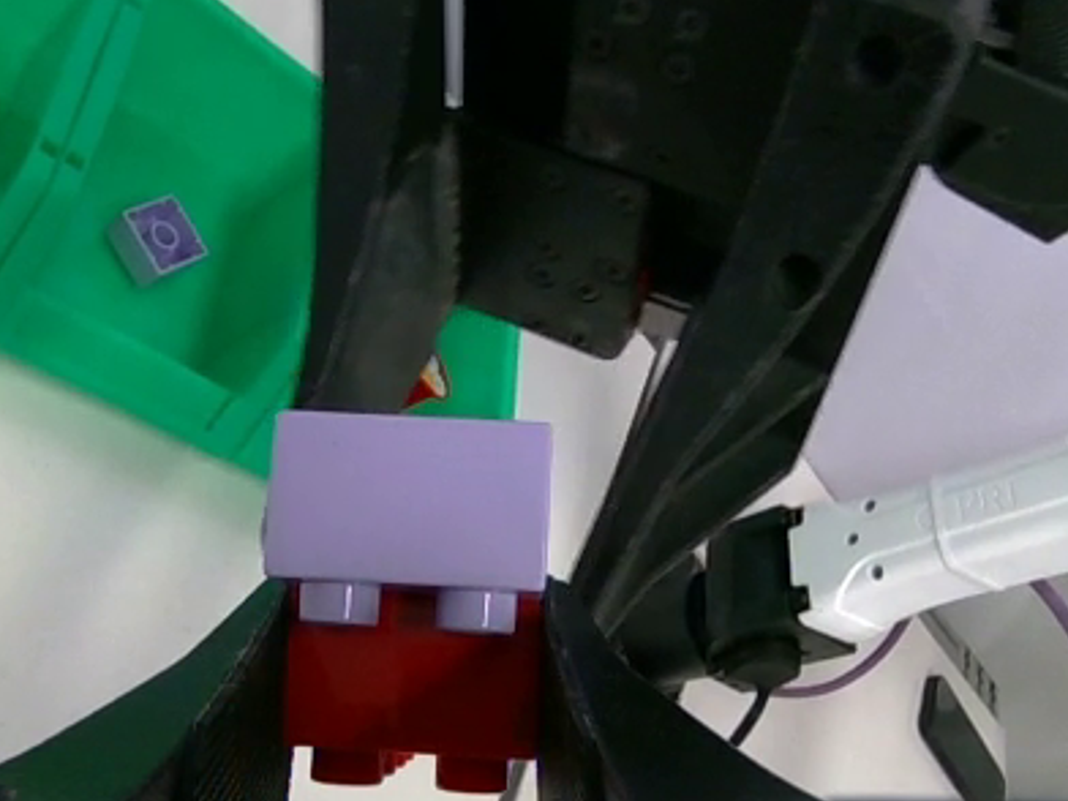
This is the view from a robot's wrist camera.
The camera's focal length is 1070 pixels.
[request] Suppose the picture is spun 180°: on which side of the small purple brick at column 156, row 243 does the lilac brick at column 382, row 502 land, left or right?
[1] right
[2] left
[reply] 2
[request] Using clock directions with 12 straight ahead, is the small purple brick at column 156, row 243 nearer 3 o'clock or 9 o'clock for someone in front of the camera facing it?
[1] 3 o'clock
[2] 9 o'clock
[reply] 1
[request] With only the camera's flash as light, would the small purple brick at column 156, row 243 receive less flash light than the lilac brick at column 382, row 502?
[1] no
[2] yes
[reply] 2
